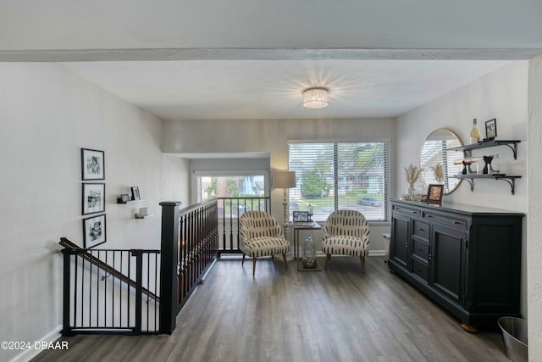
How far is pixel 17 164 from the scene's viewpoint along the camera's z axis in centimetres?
182

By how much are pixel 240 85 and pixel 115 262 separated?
8.45 ft

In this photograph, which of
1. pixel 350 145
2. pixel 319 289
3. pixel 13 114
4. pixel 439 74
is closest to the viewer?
pixel 13 114

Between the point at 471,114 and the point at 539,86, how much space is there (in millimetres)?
1685

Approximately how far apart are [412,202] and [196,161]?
4.39 m

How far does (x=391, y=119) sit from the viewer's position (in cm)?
438

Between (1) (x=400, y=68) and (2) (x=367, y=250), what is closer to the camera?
(1) (x=400, y=68)

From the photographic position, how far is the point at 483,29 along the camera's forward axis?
3.96ft

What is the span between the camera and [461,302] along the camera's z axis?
88.7 inches

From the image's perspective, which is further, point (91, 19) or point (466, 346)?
point (466, 346)

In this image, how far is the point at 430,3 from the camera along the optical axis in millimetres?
1212

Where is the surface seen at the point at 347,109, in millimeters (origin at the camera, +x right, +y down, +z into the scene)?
(1163, -1079, 3814)

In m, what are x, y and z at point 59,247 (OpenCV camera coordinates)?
(-1.84, 0.58, 2.19)

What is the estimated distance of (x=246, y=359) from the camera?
188cm

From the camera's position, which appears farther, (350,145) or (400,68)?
(350,145)

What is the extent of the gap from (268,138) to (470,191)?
2860 millimetres

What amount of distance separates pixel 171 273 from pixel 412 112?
394 centimetres

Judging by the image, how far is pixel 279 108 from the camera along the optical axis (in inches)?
145

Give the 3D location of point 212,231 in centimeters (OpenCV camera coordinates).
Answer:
(-92, 80, 394)

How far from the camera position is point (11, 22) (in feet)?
3.89

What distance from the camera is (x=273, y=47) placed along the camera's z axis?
4.01ft

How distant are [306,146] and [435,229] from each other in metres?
2.37

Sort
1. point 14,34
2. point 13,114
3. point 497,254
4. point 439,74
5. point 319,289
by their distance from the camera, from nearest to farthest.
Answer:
1. point 14,34
2. point 13,114
3. point 497,254
4. point 439,74
5. point 319,289
